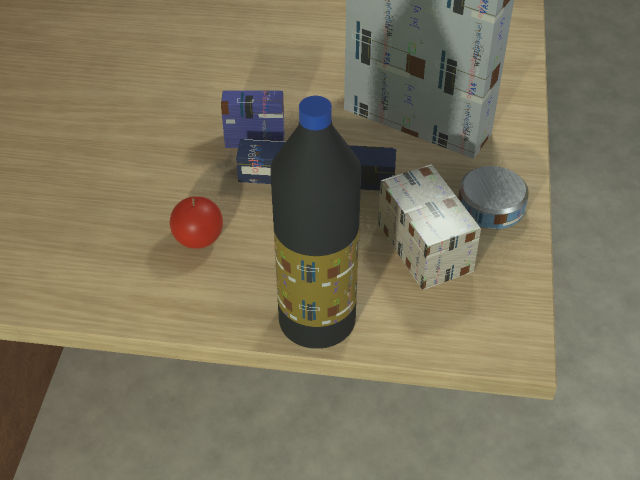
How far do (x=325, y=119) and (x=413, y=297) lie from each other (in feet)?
1.065

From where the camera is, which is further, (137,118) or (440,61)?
(137,118)

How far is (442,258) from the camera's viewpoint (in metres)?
1.118

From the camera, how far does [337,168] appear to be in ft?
3.003

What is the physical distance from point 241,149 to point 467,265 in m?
0.324

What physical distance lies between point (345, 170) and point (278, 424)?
3.628 ft

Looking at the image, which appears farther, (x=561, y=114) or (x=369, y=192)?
(x=561, y=114)

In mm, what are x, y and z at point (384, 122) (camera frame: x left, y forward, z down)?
(-88, 1341, -161)

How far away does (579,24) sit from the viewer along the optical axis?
9.303 feet

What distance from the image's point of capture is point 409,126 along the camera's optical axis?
1.321 m

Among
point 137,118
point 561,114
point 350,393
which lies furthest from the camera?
point 561,114

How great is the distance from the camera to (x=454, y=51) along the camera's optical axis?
119.7 cm

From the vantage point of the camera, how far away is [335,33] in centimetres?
148.8

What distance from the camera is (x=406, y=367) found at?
1.073 meters

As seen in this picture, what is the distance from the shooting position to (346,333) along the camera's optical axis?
1094 mm

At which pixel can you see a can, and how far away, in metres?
(494, 196), 1.202 metres

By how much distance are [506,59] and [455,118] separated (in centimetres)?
22.9

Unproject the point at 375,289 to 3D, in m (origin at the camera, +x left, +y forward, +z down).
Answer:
(-0.065, 1.148, 0.058)
